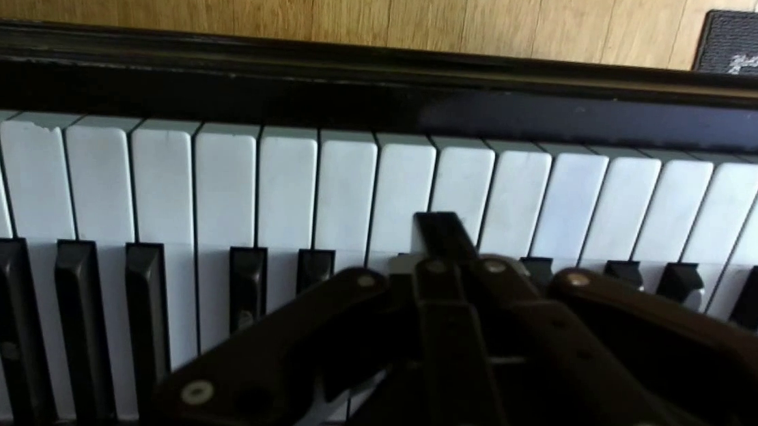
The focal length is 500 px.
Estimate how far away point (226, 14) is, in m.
0.87
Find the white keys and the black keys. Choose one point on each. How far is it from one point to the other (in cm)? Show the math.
White keys: pixel (341, 196), depth ~ 20.2 cm
Black keys: pixel (248, 284), depth ~ 20.5 cm
Gap across the image ~ 5.2 cm
Depth gap = 20.5 - 20.2 = 0.3 cm
Distance = sqrt(gap across the image**2 + depth gap**2) = sqrt(5.2**2 + 0.3**2) = 5.2 cm
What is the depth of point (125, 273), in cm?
19.9
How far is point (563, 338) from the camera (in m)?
0.09
